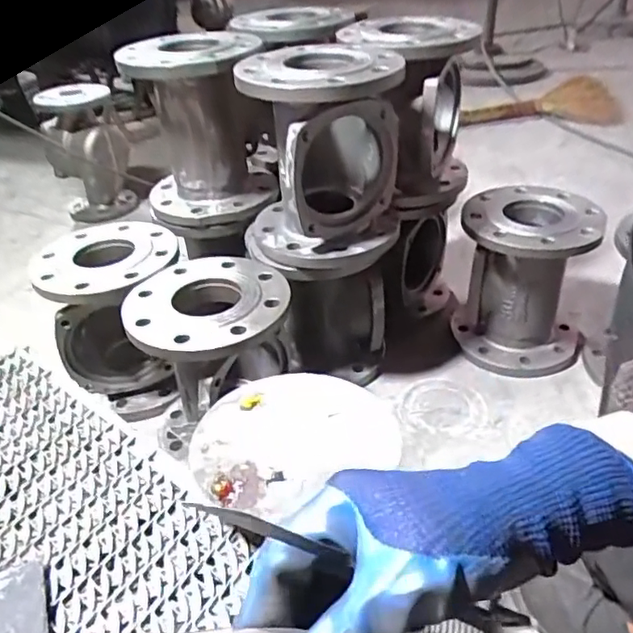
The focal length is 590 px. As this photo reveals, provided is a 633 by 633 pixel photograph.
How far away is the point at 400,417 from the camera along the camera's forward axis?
83.8 cm

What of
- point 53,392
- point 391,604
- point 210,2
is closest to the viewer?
point 391,604

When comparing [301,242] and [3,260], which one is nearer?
[301,242]

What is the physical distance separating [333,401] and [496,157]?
1310 millimetres

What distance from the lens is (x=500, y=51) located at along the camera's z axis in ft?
7.694

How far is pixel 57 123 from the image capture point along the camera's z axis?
125.4 cm

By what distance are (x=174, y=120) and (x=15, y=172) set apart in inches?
35.24

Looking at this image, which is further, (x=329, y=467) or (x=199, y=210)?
(x=199, y=210)

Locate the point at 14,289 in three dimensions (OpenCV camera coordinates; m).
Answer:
(-0.578, -0.052, 1.134)

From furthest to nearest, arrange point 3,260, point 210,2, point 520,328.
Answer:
point 210,2 → point 3,260 → point 520,328

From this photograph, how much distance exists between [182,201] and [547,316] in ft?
1.853

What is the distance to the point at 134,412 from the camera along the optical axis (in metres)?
0.838

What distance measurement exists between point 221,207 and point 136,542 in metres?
0.516

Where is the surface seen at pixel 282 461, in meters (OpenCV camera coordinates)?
(-0.026, 0.113, 0.462)

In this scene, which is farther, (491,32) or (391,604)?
(491,32)

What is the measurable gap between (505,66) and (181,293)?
1.996 meters

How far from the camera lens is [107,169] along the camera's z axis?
127.9 cm

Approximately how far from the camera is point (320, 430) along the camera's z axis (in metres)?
0.492

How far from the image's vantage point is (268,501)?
433mm

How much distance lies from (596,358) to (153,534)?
28.63 inches

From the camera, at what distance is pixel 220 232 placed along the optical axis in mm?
849

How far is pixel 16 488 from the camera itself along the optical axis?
0.510m

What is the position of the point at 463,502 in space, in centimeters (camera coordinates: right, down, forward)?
(6.0, 7.6, 24.1)
